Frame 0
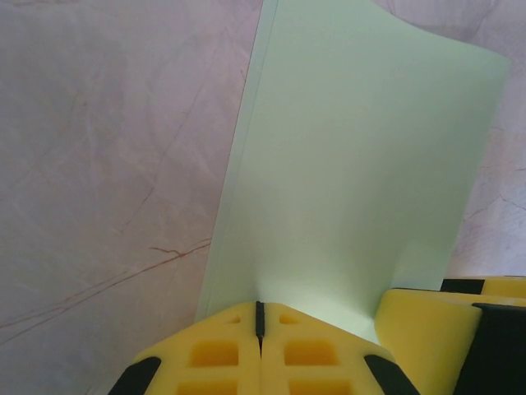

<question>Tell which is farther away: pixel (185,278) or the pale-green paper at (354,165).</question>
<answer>Looks like the pale-green paper at (354,165).</answer>
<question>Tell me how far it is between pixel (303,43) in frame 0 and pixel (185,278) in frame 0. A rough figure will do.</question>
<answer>6 cm</answer>
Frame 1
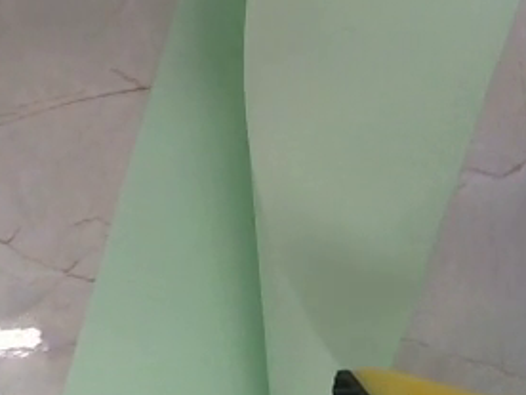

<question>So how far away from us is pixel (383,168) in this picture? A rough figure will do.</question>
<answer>It's 19 cm away.</answer>
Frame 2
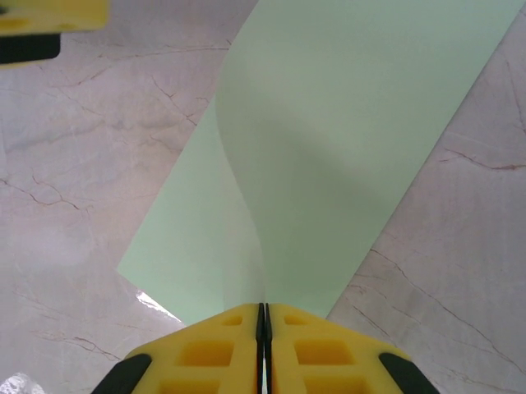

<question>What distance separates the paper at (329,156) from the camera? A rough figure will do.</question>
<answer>Close to 14 cm.</answer>
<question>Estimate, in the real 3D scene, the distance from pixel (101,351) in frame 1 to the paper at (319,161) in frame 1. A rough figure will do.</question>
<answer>roughly 7 cm</answer>
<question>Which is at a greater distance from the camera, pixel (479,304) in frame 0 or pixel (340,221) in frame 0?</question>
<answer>That would be pixel (340,221) in frame 0.</answer>
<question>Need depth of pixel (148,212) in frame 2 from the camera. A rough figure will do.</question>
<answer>Close to 16 cm.</answer>
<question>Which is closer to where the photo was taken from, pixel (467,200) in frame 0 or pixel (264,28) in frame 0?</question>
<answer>Should be pixel (264,28) in frame 0.</answer>
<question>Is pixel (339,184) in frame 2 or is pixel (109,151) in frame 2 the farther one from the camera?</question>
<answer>Pixel (109,151) in frame 2, by depth.</answer>
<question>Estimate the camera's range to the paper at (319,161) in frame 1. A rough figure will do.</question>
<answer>Around 18 cm.</answer>
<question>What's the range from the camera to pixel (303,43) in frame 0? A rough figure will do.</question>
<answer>It's 8 cm away.</answer>
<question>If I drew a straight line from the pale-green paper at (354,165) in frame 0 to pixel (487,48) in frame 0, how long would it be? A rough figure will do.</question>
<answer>approx 8 cm</answer>
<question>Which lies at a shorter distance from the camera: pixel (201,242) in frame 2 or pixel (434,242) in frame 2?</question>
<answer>Pixel (434,242) in frame 2 is nearer.</answer>
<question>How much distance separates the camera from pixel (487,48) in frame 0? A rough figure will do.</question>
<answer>Around 12 cm.</answer>
